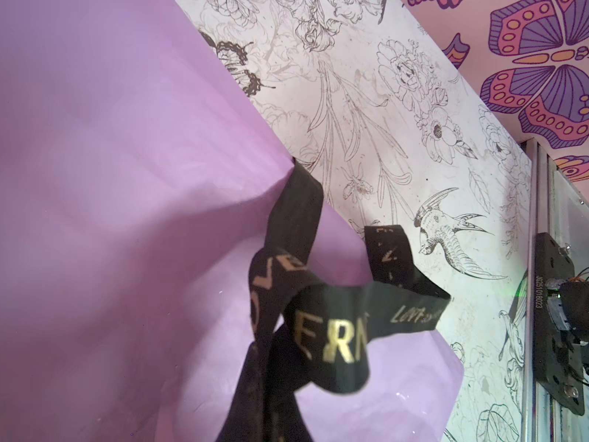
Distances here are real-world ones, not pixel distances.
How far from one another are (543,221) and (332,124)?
1.283 feet

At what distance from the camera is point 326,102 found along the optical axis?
0.252 meters

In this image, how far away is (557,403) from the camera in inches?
12.23

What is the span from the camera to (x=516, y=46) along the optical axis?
1.443ft

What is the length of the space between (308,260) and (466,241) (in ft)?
0.843

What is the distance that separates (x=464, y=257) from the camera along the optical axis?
300mm

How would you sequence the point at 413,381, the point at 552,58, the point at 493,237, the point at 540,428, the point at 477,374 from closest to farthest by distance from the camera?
the point at 413,381
the point at 477,374
the point at 540,428
the point at 493,237
the point at 552,58

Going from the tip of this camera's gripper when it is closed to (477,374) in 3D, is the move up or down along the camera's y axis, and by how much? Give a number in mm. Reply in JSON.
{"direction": "down", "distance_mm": 84}

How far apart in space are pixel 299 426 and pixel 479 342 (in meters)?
0.286

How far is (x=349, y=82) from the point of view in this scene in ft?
0.920

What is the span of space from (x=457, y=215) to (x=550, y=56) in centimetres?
32.8

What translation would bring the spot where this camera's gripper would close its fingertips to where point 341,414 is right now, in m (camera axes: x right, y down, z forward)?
(0.038, 0.050, 0.048)

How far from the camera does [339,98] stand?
0.866ft

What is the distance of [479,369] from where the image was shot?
0.860 ft

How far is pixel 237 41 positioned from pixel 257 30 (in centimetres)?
3.0

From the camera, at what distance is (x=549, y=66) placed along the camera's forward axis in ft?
1.448

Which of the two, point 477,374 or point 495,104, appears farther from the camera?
point 495,104

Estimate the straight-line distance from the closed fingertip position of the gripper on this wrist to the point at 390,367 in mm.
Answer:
103

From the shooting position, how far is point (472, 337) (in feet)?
0.882

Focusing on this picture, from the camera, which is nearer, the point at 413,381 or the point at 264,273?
the point at 264,273

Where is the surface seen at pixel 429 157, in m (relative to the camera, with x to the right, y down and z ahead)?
(0.159, -0.072, 0.320)

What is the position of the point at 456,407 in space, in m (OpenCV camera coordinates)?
(0.134, 0.147, 0.233)

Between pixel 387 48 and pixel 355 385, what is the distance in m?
0.390

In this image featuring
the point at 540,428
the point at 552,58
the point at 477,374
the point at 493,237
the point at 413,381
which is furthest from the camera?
the point at 552,58

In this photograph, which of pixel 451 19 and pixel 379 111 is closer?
pixel 379 111

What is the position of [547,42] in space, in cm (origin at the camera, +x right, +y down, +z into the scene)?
(37.8, -25.2, 42.4)

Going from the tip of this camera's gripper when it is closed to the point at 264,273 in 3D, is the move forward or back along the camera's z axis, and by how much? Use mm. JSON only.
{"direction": "back", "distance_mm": 20}
